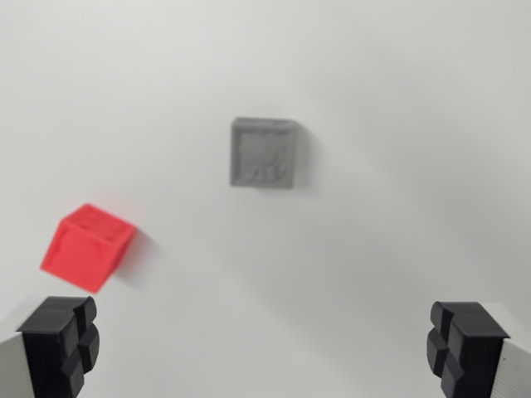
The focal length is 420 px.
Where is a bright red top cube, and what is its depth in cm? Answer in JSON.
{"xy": [91, 240], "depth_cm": 37.4}
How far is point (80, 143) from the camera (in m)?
0.401
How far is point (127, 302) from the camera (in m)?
0.447
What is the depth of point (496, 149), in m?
0.404
